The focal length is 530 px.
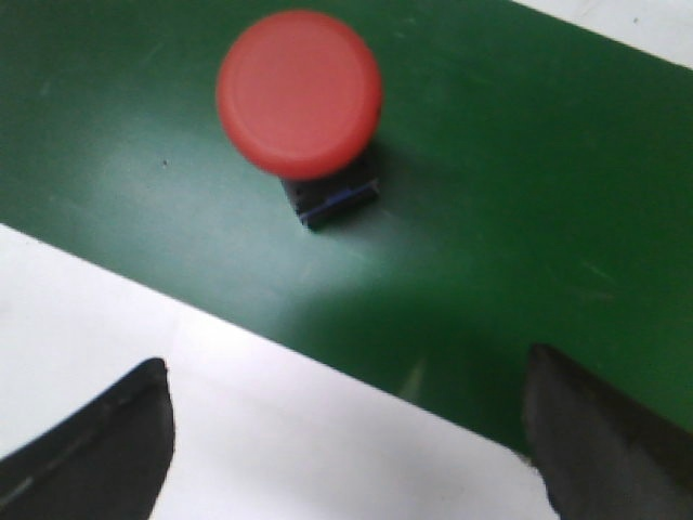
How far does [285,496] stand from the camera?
24.8cm

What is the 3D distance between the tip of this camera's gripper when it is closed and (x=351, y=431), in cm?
14.5

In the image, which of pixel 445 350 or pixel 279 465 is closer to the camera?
pixel 445 350

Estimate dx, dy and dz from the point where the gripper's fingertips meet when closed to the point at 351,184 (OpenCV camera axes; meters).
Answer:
(0.000, -0.052, 0.056)

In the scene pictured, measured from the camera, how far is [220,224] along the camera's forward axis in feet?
0.635

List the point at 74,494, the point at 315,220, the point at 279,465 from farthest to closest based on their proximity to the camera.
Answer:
the point at 279,465 → the point at 315,220 → the point at 74,494

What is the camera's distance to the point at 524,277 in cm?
19.0

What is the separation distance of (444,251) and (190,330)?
13.6cm

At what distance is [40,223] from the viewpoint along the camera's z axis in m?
0.194

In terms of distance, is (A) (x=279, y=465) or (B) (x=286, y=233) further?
(A) (x=279, y=465)

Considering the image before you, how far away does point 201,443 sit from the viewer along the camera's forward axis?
0.253 metres

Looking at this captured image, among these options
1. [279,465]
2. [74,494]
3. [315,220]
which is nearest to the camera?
[74,494]

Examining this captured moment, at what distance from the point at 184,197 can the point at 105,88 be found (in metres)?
0.051

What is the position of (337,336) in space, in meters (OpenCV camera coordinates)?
(-0.002, 0.032, 0.190)

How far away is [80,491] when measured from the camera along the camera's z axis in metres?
0.077

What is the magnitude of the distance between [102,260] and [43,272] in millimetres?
91

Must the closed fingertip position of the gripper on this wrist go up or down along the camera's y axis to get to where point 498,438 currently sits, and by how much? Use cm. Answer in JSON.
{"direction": "down", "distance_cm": 3.3}

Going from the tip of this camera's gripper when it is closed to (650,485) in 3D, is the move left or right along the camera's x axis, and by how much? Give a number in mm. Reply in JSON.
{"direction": "right", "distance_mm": 38}

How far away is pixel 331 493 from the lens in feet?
0.814

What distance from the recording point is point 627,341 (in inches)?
7.39

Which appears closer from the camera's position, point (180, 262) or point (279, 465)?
point (180, 262)

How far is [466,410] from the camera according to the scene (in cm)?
18.6

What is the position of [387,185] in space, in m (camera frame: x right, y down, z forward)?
(0.016, -0.022, 0.194)

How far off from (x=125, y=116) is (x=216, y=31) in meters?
0.046

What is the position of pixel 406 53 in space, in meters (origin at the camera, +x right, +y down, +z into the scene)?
(0.024, -0.072, 0.198)

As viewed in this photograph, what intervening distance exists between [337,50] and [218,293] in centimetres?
10.8

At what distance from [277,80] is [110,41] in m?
0.124
